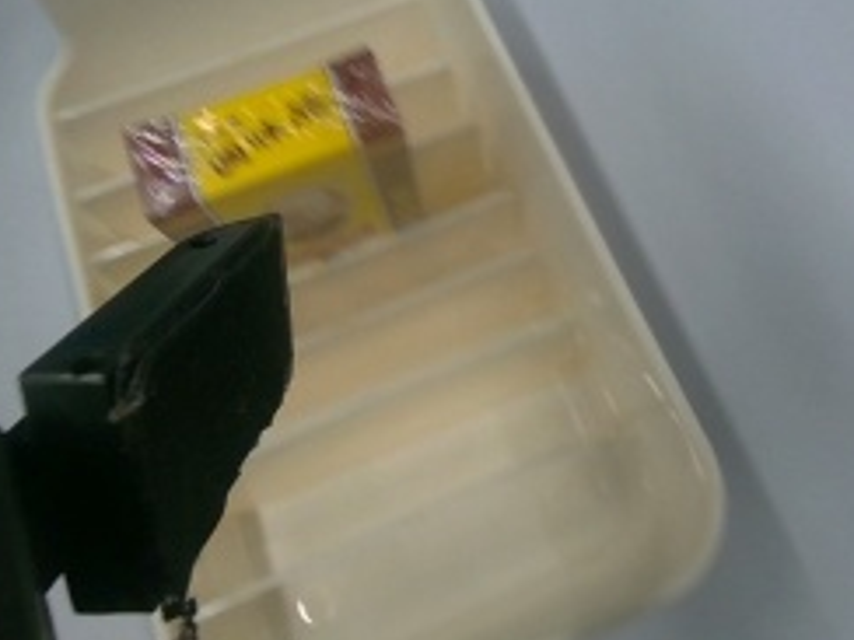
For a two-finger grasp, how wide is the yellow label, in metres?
Just about 0.036 metres.
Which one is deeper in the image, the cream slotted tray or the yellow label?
The cream slotted tray is the farther one.
